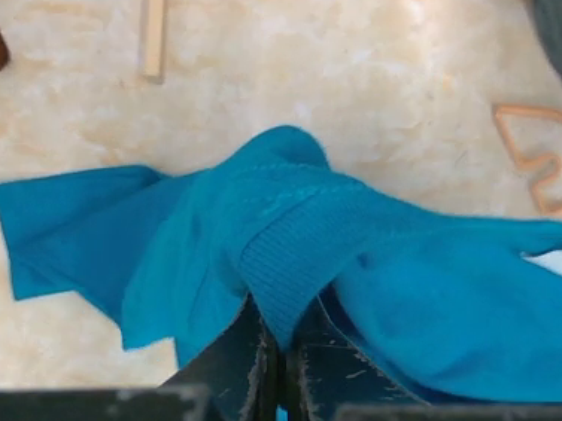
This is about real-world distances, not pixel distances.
The estimated distance from the spot at 63,70 to the spot at 182,185 is 145mm.
The camera sees the spot at 222,101 at a depth of 497mm.
Along the camera's viewing axis, the spot at 182,185 is 472mm out.
The camera depth at the spot at 55,90 is 492mm.
The estimated depth of the spot at 275,119 from the camera is 498mm.
The distance from the camera to the spot at 63,70 is 493mm.
In this image, the depth of the spot at 425,137 is roughly 502mm.
